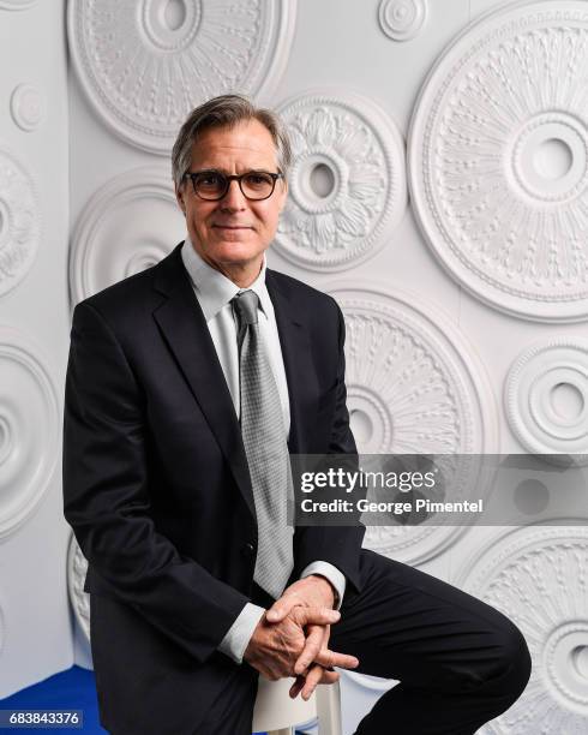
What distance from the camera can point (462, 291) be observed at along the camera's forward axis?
2.26 meters

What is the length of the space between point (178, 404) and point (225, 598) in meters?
0.34

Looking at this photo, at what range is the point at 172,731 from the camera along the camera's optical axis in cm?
140

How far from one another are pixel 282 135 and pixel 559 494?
1.19 m

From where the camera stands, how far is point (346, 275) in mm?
2395

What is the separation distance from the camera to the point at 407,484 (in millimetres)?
2387

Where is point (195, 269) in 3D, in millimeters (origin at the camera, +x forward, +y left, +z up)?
(1625, 188, 186)

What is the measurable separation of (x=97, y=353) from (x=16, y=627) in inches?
61.3

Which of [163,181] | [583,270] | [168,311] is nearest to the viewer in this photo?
[168,311]

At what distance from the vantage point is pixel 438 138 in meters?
2.21

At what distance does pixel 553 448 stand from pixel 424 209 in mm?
705

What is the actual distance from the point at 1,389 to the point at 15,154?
0.71 metres

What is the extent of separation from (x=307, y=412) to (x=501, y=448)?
79 cm

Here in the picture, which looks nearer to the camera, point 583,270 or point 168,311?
point 168,311

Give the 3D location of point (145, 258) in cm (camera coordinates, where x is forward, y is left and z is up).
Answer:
(265, 46, 34)

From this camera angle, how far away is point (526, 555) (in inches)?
89.0

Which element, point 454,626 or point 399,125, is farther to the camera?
point 399,125

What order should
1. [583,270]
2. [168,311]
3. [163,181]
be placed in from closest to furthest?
[168,311], [583,270], [163,181]

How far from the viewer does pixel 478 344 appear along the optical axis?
88.8 inches

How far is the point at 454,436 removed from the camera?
2297mm

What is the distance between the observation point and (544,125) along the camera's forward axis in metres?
2.10

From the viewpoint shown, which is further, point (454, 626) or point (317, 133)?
point (317, 133)

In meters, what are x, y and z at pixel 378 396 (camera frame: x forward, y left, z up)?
(2.37, -0.23, -0.08)
